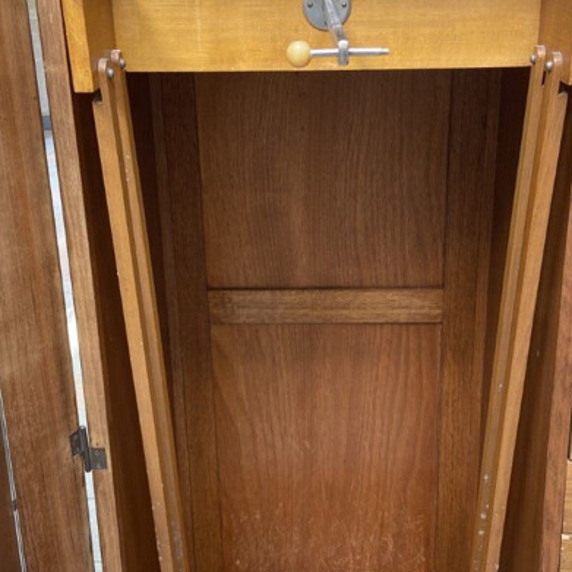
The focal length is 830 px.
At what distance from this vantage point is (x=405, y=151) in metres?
1.58

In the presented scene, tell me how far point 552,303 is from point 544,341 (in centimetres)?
7

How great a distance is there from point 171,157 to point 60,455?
62 cm

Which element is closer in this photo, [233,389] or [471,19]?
[471,19]

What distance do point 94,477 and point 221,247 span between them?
0.56m

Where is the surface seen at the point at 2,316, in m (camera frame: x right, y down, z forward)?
(-0.38, 0.04, 1.12)

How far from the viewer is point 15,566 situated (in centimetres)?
130

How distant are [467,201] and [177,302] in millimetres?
609

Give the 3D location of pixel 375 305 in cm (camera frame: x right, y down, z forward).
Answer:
(18, 4, 169)

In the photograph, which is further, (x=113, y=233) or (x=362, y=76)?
(x=362, y=76)

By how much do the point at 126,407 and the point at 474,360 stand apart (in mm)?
731

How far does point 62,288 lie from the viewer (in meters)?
1.22

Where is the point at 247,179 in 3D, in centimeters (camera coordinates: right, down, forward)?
(-7, -20, 161)

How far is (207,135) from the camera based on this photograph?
1.57 meters

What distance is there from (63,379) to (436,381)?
2.74ft

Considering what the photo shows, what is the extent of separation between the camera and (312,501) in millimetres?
1855

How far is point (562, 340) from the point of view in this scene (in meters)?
1.17

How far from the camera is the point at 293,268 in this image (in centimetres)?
167

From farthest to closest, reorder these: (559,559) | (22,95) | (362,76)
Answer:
1. (362,76)
2. (559,559)
3. (22,95)

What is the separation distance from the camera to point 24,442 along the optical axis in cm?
118

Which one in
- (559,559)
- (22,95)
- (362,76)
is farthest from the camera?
(362,76)

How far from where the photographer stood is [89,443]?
125 centimetres
